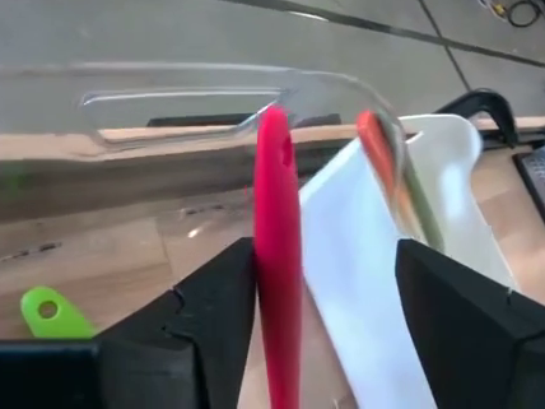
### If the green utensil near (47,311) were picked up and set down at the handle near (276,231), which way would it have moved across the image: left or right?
right

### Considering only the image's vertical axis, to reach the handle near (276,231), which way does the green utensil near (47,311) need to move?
up

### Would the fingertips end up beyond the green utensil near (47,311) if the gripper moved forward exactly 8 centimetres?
yes

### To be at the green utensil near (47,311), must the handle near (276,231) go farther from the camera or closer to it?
farther

